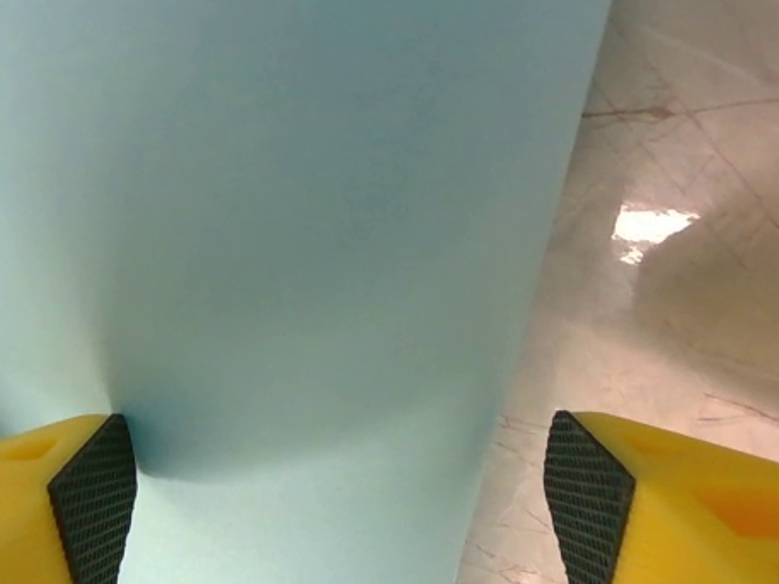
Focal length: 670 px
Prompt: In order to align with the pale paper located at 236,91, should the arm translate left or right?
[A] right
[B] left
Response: [B] left

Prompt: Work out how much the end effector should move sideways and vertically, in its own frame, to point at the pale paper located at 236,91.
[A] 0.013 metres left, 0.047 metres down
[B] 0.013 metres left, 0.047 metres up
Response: [B] 0.013 metres left, 0.047 metres up

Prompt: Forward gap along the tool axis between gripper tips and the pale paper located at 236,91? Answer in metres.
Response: 0.012 metres.

